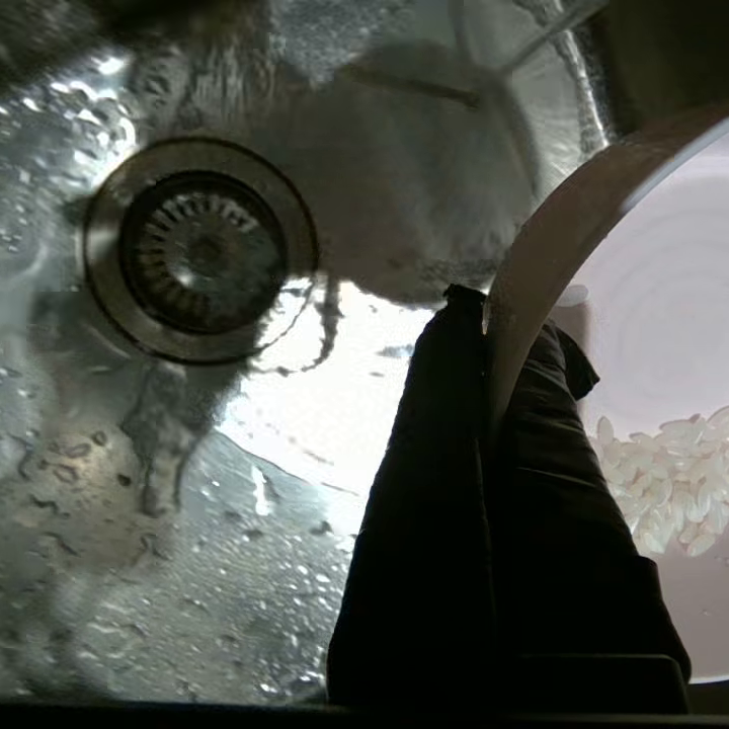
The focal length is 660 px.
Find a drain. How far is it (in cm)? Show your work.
Location: (200, 236)
Endpoints: (86, 228), (312, 273)
Size in pixels = sqrt((312 - 86)^2 + (273 - 228)^2) = 230 px
Real size ≈ 11.5 cm
Distance = focal length * real size / size in pixels = 660 * 11.5 / 230 = 33.0 cm
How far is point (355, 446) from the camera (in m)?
0.387
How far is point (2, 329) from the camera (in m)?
0.333
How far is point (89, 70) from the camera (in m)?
0.315
